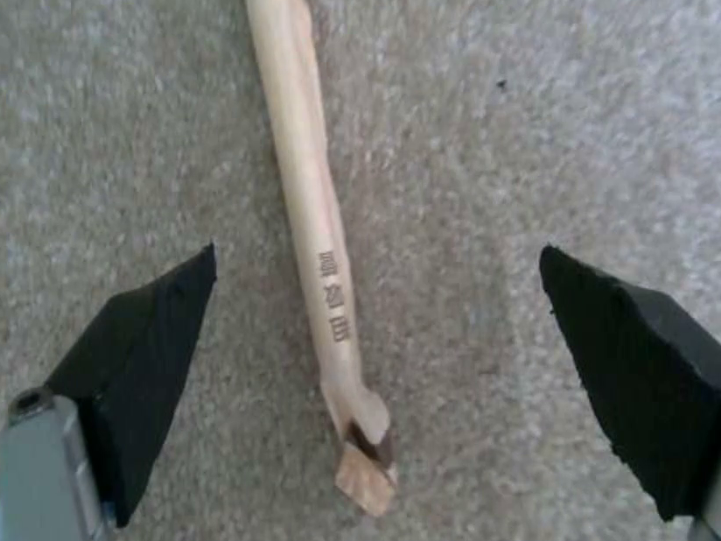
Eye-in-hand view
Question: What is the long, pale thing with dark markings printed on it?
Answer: A wooden stick

Question: How much distance separates the camera from the wooden stick near (301,147), in millimetres?
Answer: 135 mm

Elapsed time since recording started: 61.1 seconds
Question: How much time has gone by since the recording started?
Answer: 61.1 seconds

Question: how far the wooden stick near (301,147) from the spot at (33,25)
Use millimetres.
Answer: 107 mm

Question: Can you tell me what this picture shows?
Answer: A pale wooden stick with dark printed characters and a notched end lies on a speckled grey-brown surface, with two black gripper fingers at the sides.

Question: please estimate depth for the spot at (52,6)
Use millimetres.
Answer: 149 mm

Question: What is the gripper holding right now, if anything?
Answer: Nothing

